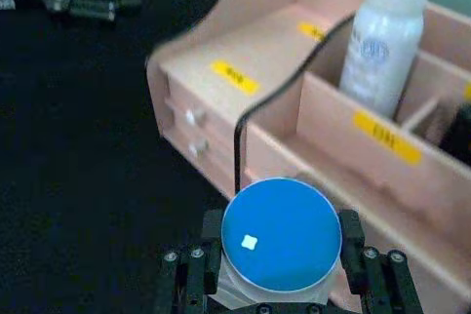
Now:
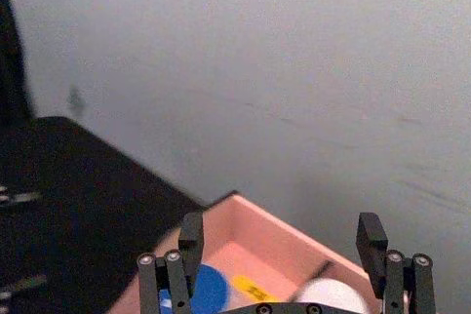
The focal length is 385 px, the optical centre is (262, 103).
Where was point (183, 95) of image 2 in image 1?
out of view
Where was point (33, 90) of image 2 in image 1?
out of view
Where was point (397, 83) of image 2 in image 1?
out of view
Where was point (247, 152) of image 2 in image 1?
out of view
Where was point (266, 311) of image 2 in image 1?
on the gripper
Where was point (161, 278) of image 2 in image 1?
on the gripper
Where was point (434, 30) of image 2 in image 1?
out of view
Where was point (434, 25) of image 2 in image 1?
out of view
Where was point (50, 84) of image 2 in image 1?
out of view
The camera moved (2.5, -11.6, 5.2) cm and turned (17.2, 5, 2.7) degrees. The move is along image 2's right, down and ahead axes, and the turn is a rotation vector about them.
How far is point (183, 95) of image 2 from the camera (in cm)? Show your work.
In image 1: out of view, so can't triangulate
Depth by eye ~ 51.3 cm
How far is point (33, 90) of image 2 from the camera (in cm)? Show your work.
In image 1: out of view, so can't triangulate
Depth by eye ~ 86.2 cm
